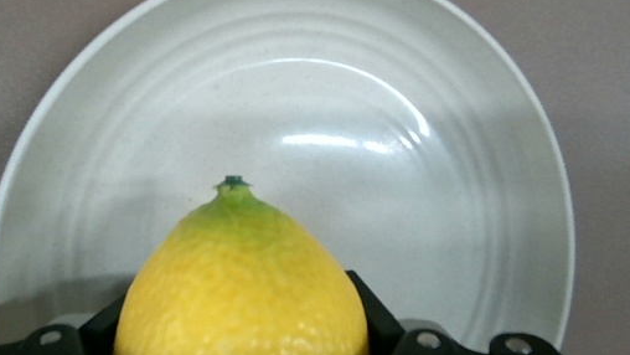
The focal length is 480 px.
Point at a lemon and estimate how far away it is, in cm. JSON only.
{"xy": [242, 309], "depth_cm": 9.6}
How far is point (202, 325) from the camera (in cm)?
9.4
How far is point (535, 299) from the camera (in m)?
0.180
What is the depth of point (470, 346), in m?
0.106
